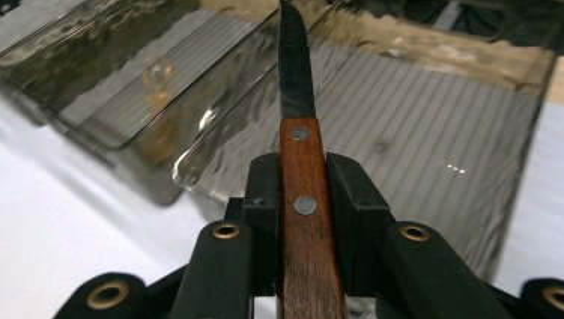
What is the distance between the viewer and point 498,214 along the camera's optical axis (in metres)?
0.160

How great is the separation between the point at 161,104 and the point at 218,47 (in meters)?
0.104

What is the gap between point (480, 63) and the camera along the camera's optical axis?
0.980 feet

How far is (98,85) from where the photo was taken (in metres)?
0.326

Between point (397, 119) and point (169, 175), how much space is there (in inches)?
7.55

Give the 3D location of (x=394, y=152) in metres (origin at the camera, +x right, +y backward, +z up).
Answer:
(0.089, -0.262, 0.005)

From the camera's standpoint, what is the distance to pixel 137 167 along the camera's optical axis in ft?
0.681

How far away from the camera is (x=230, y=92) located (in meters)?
0.256

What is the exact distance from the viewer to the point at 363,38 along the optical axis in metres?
0.337

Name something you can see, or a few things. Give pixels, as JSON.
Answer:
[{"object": "wooden-handled knife", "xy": [297, 146]}]

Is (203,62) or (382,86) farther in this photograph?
(203,62)

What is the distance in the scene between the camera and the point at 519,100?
0.254 meters

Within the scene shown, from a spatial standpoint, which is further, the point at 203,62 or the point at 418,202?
the point at 203,62

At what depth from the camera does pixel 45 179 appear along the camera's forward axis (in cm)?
27.8

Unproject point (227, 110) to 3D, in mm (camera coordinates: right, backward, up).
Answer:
(-33, -199, 30)

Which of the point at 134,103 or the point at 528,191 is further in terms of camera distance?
the point at 134,103

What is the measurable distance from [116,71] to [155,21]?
76 millimetres

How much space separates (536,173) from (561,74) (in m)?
0.116
